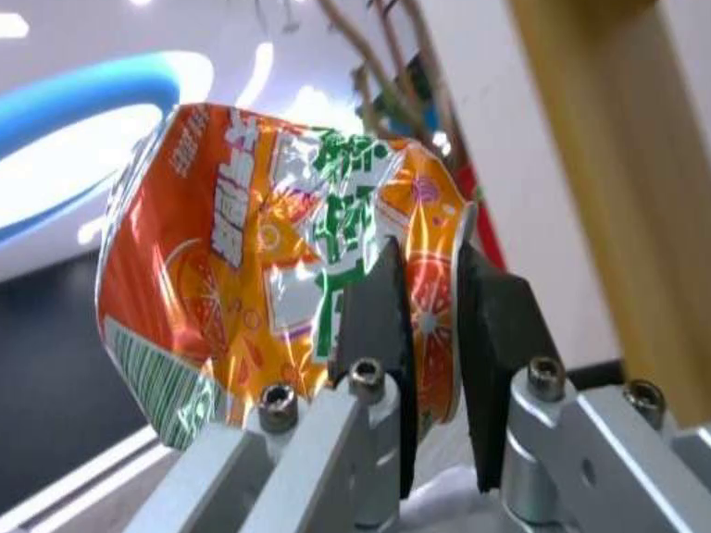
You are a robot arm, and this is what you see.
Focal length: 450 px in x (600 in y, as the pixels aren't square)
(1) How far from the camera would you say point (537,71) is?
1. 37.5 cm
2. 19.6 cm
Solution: 1.
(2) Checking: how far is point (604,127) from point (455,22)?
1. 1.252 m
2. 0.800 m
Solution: 2.
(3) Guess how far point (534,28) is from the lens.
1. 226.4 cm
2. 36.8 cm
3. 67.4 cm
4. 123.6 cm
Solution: 2.
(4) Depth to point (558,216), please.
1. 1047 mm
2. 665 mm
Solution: 1.
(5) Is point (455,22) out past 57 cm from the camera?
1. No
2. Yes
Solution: 2.
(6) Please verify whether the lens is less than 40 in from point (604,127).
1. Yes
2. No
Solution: 1.
